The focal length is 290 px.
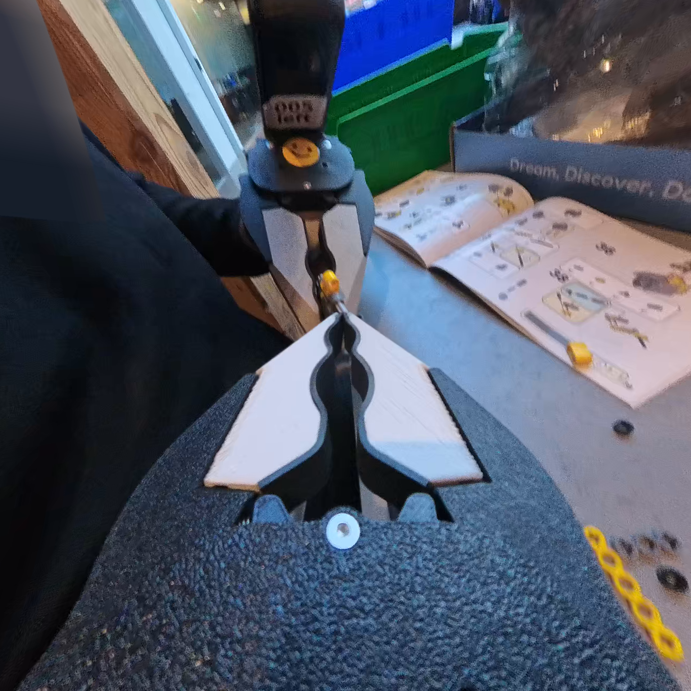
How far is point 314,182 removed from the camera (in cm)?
19.7

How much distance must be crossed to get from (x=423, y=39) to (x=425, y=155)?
0.393m

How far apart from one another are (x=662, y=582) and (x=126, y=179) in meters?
0.392

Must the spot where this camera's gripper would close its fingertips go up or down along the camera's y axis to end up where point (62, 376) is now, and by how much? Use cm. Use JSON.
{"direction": "down", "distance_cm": 2.8}

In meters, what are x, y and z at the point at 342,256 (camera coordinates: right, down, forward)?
(-0.002, -0.057, 0.186)

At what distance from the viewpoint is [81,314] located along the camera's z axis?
15.0 centimetres

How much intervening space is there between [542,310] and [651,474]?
11.0cm

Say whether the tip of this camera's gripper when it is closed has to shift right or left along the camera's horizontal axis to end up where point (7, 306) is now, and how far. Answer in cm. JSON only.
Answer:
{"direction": "left", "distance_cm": 14.7}

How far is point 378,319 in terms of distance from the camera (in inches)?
10.17

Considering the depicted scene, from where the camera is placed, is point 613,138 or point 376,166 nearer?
point 613,138

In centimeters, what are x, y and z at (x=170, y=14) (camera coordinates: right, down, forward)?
(-203.3, -383.9, 336.7)

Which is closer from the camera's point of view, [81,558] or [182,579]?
[182,579]

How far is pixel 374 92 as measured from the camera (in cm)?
49.2

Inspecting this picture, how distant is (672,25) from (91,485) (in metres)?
0.487

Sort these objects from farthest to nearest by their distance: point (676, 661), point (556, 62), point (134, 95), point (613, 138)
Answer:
point (134, 95)
point (556, 62)
point (613, 138)
point (676, 661)

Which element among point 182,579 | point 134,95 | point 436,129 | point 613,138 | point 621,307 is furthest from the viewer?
point 134,95

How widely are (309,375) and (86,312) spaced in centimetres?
14.1

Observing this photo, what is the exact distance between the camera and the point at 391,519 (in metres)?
0.154

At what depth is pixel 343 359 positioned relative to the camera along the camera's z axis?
235 millimetres

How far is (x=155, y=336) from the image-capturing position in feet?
0.589

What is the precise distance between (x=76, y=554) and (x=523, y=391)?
9.26 inches

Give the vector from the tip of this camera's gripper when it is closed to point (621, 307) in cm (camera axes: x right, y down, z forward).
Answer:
(18.3, -1.1, 3.9)

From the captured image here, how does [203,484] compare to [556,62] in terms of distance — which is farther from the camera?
[556,62]

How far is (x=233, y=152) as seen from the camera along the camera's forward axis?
4.461 meters

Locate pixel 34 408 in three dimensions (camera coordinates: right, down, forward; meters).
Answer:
(-0.131, 0.027, 0.122)

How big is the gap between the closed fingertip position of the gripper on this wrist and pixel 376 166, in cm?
33.4

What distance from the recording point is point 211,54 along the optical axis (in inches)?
167.31
